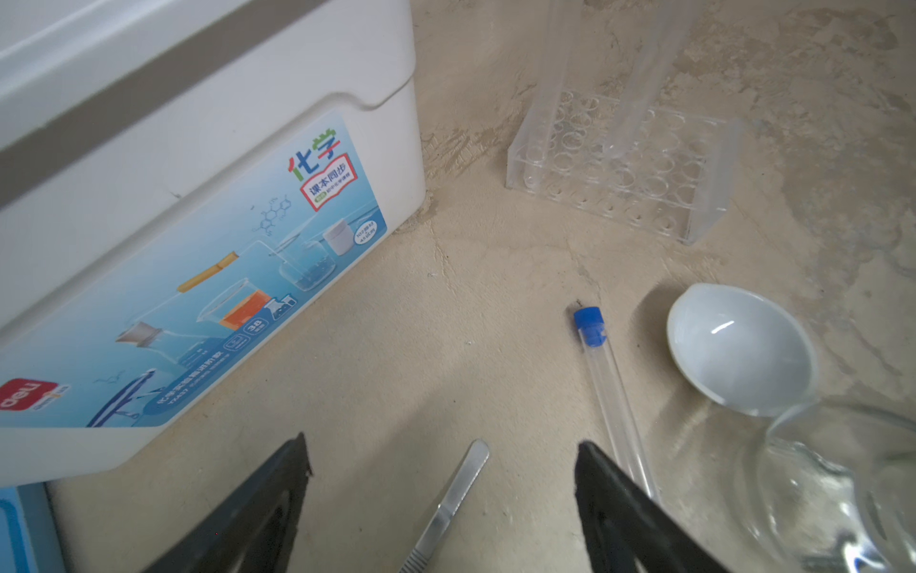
The gap from the gripper tips to the tweezers at (451, 500) is around 3.9 inches.
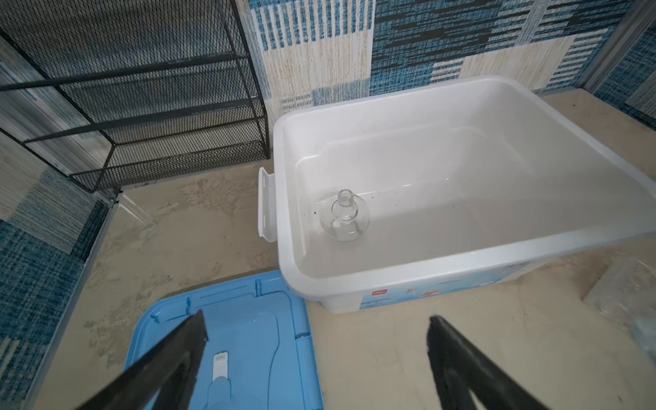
The gap from the gripper tips to the blue lid at (248, 337) is around 10.4 inches.
